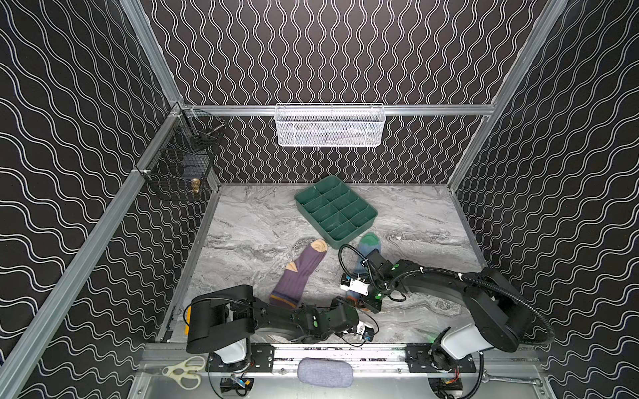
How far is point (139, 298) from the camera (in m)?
0.761
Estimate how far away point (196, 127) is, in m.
1.009
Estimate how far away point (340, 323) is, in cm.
62.2
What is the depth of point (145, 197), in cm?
77.7
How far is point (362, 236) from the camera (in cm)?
103.8
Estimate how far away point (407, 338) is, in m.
0.805
